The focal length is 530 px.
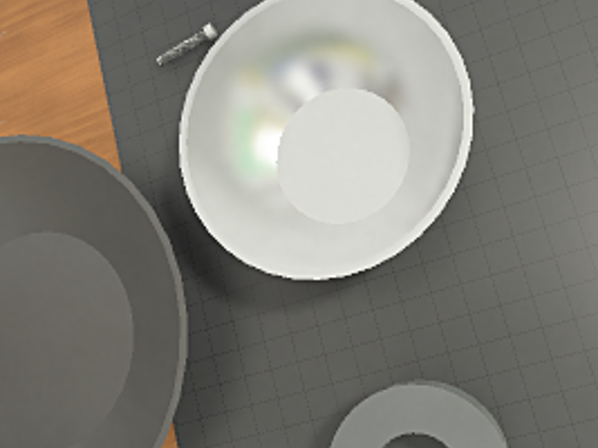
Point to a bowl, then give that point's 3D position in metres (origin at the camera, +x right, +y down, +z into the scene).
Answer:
(325,128), at (0.012, -0.038, 0.223)

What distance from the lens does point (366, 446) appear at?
0.577 feet

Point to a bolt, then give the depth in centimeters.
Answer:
(189, 45), 25.5 centimeters

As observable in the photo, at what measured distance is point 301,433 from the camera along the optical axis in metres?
0.204

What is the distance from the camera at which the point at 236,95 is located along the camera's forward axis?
0.727 feet

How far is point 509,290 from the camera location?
7.37 inches

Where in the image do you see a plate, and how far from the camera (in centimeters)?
(12, 343), 25.7 centimeters

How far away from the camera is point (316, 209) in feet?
0.713

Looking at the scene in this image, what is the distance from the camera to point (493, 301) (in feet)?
0.618

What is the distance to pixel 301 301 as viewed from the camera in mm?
216
